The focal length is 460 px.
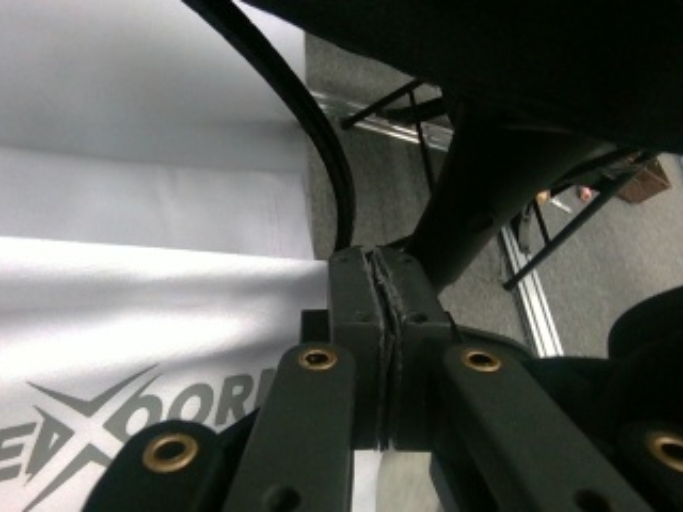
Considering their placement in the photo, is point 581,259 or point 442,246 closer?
point 442,246

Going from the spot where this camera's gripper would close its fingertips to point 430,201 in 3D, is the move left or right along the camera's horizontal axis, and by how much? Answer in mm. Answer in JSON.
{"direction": "right", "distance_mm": 66}

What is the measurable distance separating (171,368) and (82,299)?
0.104 ft

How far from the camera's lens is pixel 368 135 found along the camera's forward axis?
124.4 centimetres

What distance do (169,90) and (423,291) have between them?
0.142 metres

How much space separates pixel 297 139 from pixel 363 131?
1089mm

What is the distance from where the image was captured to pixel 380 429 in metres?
0.085

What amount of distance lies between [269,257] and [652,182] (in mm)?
1812

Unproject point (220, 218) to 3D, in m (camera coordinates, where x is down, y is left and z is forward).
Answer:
(-0.013, 0.043, 0.163)

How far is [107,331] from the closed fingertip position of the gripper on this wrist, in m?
0.069

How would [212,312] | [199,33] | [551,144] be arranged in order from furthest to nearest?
[551,144] → [199,33] → [212,312]

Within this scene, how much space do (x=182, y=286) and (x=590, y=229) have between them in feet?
5.228

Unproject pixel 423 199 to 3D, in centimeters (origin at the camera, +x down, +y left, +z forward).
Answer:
(-14.8, -21.4, 121.7)

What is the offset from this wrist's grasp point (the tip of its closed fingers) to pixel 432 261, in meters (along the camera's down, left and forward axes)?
(-0.003, -0.073, 0.296)

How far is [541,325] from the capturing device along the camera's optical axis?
1.174 m

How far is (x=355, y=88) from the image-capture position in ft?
4.309

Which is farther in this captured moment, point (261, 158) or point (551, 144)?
point (551, 144)

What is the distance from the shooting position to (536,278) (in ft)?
4.096

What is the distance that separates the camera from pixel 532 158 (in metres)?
0.304

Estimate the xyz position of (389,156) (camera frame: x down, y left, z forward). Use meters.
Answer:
(-0.265, -0.127, 1.240)

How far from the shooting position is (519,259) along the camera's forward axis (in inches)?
47.70

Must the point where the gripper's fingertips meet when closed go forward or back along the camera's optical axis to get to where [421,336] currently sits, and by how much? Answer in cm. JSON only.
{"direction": "back", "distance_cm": 3.1}

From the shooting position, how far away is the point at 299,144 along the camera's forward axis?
0.643 ft

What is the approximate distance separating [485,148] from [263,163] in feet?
0.605

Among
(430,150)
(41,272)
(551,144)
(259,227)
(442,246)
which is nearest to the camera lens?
(41,272)

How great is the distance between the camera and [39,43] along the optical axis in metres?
0.168

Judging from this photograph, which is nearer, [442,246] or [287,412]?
[287,412]
